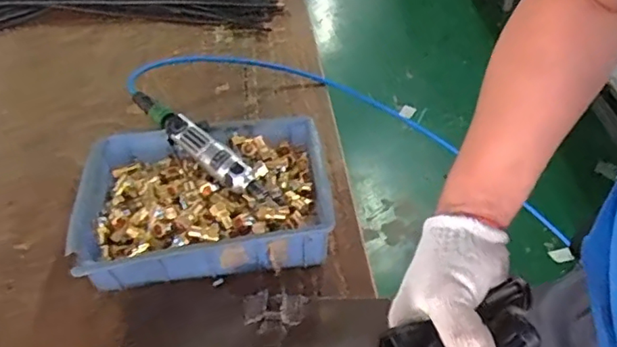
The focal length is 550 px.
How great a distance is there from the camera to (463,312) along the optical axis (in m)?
0.378

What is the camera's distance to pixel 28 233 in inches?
29.05

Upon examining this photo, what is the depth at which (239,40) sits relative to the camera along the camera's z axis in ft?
3.479

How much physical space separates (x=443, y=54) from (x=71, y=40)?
1.678 m

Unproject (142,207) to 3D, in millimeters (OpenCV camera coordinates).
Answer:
(-199, 40, 675)

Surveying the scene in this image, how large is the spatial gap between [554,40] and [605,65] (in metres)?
0.048

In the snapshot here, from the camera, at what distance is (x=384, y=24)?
2.540 m

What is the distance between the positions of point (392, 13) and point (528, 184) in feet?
7.659

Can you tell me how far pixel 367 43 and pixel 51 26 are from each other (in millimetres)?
1544

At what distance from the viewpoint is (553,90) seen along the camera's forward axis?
428 millimetres

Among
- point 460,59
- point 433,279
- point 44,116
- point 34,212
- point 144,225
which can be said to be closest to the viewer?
point 433,279

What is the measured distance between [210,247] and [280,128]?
220 mm

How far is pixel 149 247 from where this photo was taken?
0.640 meters

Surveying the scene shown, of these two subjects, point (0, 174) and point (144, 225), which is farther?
point (0, 174)

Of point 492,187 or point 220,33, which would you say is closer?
point 492,187

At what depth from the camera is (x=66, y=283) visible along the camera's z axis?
0.690m

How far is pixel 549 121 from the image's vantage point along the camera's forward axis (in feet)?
1.421

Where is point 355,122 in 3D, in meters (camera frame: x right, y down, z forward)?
(0.182, -0.199, 2.057)

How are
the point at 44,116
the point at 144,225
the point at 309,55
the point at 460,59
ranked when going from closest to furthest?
the point at 144,225 < the point at 44,116 < the point at 309,55 < the point at 460,59

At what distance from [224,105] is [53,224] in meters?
0.334

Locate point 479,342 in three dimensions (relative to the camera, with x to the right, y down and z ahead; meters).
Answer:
(0.115, 0.112, 0.370)

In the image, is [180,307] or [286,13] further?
[286,13]

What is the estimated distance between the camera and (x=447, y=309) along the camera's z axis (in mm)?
384
